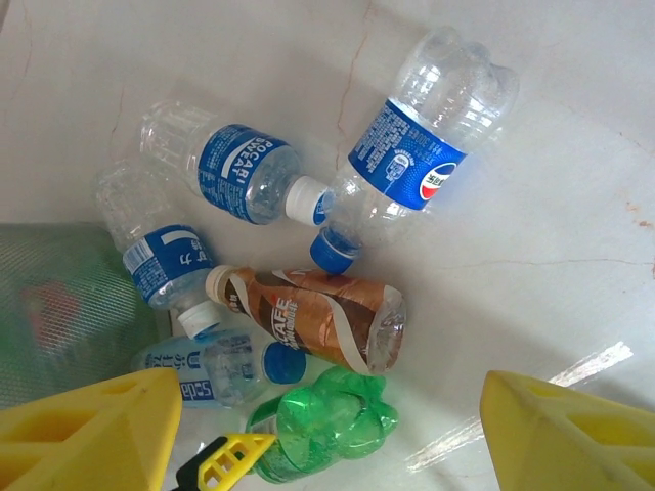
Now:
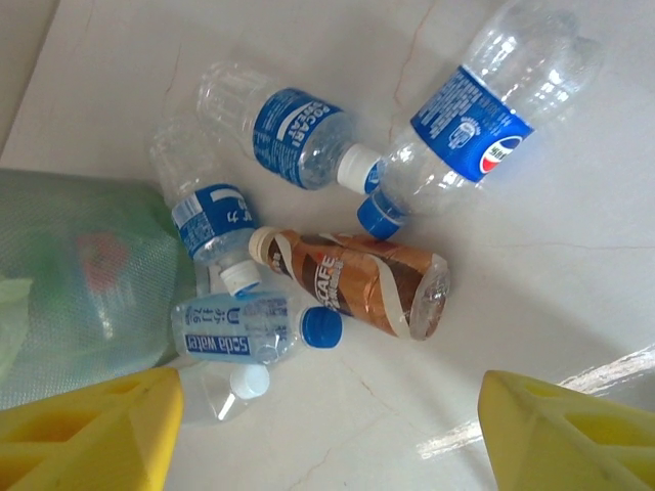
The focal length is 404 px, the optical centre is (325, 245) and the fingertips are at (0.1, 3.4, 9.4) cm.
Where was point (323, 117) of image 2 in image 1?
[267, 152]
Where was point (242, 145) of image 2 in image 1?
[188, 184]
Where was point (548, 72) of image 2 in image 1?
[468, 100]
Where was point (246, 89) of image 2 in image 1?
[188, 128]
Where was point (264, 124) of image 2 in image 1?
[208, 162]
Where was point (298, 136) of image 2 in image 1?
[242, 173]
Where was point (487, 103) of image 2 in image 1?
[417, 134]
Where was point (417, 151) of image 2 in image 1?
[357, 186]
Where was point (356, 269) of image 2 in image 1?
[310, 309]
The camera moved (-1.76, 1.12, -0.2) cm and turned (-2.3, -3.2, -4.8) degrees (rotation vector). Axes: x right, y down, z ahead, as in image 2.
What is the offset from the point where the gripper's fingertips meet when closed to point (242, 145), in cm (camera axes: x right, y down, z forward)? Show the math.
In image 1: (188, 184)
Lens distortion: small
Without the rotation = (188, 184) rotated by (2.3, 3.2, 4.8) degrees = (218, 158)
Parallax in x = 218 − 242 = -24 px
Pixels from centre = 218 − 325 = -107 px
Depth = (focal length × move right − pixels from centre × move ahead) ÷ parallax = (404 × (-1.76) − (-107) × (-0.2)) ÷ (-24) = (-711.04 − 21.4) ÷ (-24) = -732.44 ÷ (-24) = 30.5 cm
Right of the camera = (x − centre x) × depth ÷ focal length = (242 − 325) × 30.5 ÷ 404 = -6.3 cm
Down from the camera = (y − centre y) × depth ÷ focal length = (145 − 245) × 30.5 ÷ 404 = -7.5 cm
Offset = (right, down, depth) − fingertips = (-6.3, -7.5, 30.5) − (0.1, 3.4, 9.4) = (-6.4, -10.9, 21.1) cm
Between the fingers? no
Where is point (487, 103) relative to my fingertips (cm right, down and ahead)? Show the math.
In image 1: (417, 134)
Lens distortion: small
Without the rotation = (417, 134) rotated by (2.3, 3.2, 4.8) degrees = (452, 124)
Parallax in x = 452 − 487 = -35 px
Pixels from centre = 452 − 325 = 127 px
Depth = (focal length × move right − pixels from centre × move ahead) ÷ parallax = (404 × (-1.76) − 127 × (-0.2)) ÷ (-35) = (-711.04 − (-25.4)) ÷ (-35) = -685.64 ÷ (-35) = 19.6 cm
Right of the camera ≈ 8.0 cm
Down from the camera ≈ -7.0 cm
Offset = (right, down, depth) − fingertips = (8.0, -7.0, 19.6) − (0.1, 3.4, 9.4) = (7.9, -10.4, 10.2) cm
Between the fingers? no
